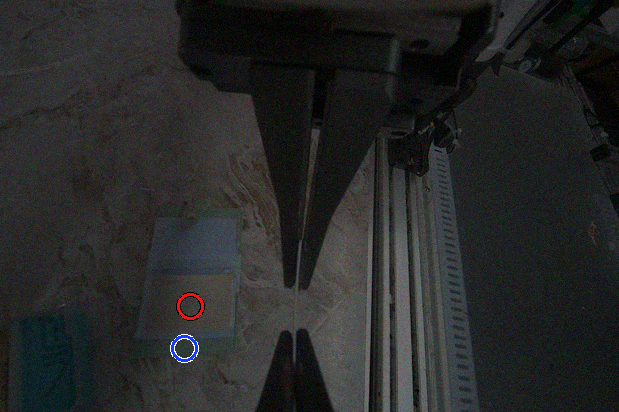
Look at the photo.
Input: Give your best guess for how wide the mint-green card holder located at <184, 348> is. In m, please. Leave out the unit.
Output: 0.102
